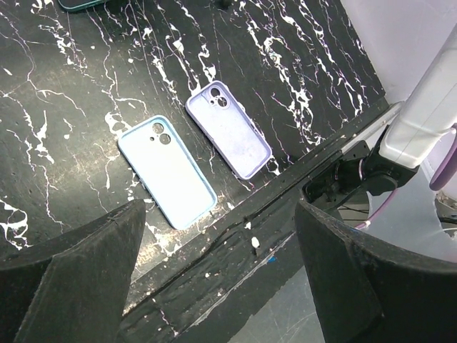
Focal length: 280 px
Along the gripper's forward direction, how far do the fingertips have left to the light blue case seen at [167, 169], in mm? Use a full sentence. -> Along the tool axis, the light blue case seen at [167, 169] sits beyond the tool tip by 170 mm.
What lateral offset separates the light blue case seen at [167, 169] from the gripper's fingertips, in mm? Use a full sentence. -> Measured sideways from the fingers, the position of the light blue case seen at [167, 169] is 75 mm to the left.
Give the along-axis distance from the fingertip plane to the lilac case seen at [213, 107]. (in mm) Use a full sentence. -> The fingertips would come level with the lilac case seen at [213, 107] after a forward move of 272 mm.
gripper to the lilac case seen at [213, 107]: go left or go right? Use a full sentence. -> To grasp the lilac case seen at [213, 107], the jaws have to slide left.
